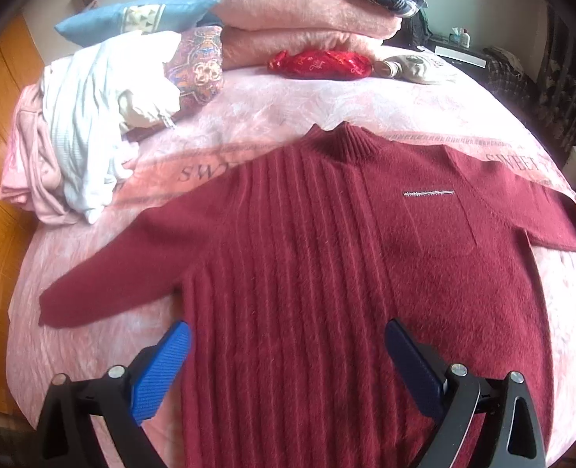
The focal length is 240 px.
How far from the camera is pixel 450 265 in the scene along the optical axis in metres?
0.222

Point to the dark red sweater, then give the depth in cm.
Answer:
(308, 259), 25.8 cm

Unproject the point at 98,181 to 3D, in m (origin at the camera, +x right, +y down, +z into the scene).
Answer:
(-0.379, -0.114, 0.360)

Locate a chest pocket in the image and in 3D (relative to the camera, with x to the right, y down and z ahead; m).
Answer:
[439, 224], at (0.185, -0.015, 0.250)

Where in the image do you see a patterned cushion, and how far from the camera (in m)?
[200,64], 0.389 m

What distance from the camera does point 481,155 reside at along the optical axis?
1.040 ft

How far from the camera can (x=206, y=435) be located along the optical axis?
16.7 cm

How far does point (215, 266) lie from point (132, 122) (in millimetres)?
389

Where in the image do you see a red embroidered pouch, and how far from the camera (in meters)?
[319,64], 0.519 meters

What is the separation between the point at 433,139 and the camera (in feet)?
1.131

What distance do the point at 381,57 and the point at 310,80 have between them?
0.894 feet

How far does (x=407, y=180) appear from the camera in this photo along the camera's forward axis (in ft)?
0.963

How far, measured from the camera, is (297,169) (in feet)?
1.072

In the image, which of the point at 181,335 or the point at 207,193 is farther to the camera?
the point at 207,193

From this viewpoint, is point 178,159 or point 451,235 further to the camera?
point 178,159

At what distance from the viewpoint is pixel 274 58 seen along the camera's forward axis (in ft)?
1.890

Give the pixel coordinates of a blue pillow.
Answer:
[131,17]

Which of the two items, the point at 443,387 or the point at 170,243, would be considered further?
the point at 170,243

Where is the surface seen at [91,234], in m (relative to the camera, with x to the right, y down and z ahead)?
(-0.407, -0.007, 0.372)

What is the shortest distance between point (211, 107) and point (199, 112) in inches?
1.31

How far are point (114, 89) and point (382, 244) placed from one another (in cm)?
53.2

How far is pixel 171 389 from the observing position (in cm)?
20.3
